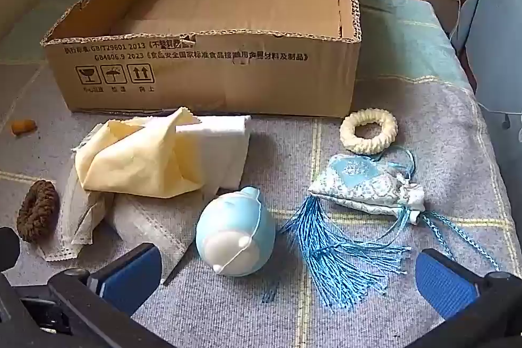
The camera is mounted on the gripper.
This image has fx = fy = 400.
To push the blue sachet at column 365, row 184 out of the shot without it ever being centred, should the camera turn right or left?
left
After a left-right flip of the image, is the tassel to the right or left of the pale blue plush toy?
left
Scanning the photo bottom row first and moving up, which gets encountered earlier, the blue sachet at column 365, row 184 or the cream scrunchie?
the blue sachet
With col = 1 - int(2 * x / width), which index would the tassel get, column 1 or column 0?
column 0
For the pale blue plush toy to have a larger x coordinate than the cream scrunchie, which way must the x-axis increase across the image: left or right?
left
